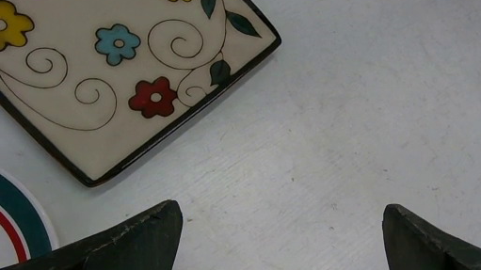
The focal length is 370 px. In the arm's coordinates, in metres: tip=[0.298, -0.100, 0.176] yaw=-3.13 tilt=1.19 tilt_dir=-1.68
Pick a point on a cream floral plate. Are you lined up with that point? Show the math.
Cream floral plate: at (125, 34)
Spot straight below the gripper: (229, 245)
Error right in the picture ≈ -0.099 m
Error up in the picture ≈ 0.171 m
Picture right, in the arm's axes = (cos(yaw), sin(yaw)) = (cos(-3.13), sin(-3.13)) = (-1.000, -0.012)
Picture up, in the arm's axes = (-sin(yaw), cos(yaw)) = (0.012, -1.000)
Move = error right × picture right + error up × picture up = -0.099 × (-1.000, -0.012) + 0.171 × (0.012, -1.000) = (0.101, -0.170) m
New position = tip + move = (0.298, -0.100) + (0.101, -0.170) = (0.399, -0.270) m
Distance to move = √(0.101² + (-0.170)²) = 0.198 m
Lined up (within 0.02 m)? 0.198 ≥ 0.02, so no
